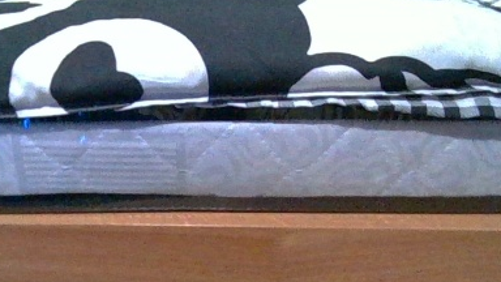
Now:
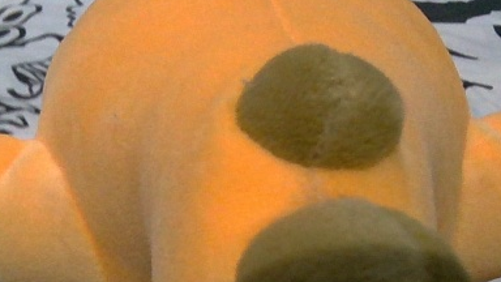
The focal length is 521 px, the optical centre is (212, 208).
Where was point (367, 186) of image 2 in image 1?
out of view
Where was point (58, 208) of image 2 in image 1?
out of view
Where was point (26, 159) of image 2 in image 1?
out of view
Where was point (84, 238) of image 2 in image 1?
out of view
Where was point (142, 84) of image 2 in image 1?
out of view
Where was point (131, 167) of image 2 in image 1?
out of view
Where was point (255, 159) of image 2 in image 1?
out of view
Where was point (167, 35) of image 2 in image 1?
out of view
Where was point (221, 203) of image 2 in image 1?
out of view
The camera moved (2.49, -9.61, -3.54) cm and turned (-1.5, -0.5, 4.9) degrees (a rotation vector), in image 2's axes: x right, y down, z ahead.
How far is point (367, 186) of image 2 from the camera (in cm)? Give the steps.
Same point in image 1: out of view, so can't triangulate
Depth ≈ 6.2 cm
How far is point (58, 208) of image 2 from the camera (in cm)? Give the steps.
Same point in image 1: out of view, so can't triangulate
Depth ≈ 11.4 cm
